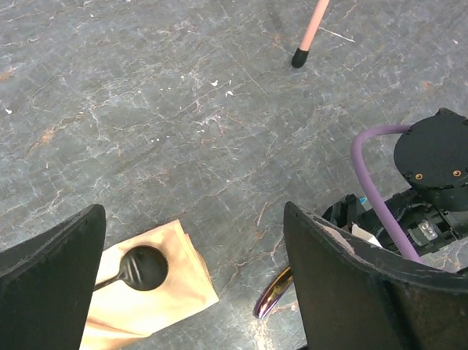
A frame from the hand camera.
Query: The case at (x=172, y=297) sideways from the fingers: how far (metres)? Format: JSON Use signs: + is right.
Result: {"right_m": -0.024}
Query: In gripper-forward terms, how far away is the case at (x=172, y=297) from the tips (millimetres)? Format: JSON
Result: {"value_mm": 45}
